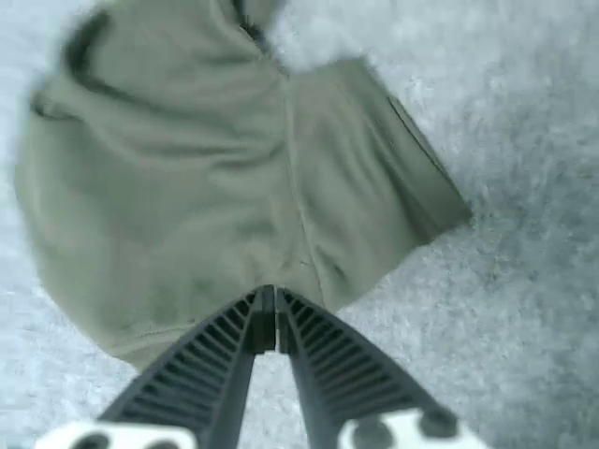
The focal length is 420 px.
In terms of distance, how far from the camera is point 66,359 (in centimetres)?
28.7

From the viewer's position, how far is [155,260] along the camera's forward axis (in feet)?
0.847

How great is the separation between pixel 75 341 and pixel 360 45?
0.265m

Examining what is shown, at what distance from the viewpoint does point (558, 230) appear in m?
0.206

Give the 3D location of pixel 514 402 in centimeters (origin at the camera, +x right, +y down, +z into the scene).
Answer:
(10.4, 8.5, 20.3)

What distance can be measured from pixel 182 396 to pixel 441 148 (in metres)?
0.191

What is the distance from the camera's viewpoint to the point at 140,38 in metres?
0.300

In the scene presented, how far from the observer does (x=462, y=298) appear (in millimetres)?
216

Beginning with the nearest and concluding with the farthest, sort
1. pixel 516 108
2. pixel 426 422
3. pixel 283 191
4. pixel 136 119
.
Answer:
1. pixel 426 422
2. pixel 516 108
3. pixel 283 191
4. pixel 136 119

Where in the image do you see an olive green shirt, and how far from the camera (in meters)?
(214,178), 0.266 meters

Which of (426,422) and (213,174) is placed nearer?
(426,422)

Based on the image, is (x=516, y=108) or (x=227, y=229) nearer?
(x=516, y=108)

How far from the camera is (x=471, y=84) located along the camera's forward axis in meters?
0.226

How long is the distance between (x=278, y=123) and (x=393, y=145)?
71 millimetres

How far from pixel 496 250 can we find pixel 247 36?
197 mm

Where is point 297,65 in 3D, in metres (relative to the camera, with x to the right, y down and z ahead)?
(0.000, -0.097, 0.259)

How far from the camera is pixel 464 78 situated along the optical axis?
8.98 inches

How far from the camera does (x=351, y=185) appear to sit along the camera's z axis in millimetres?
239
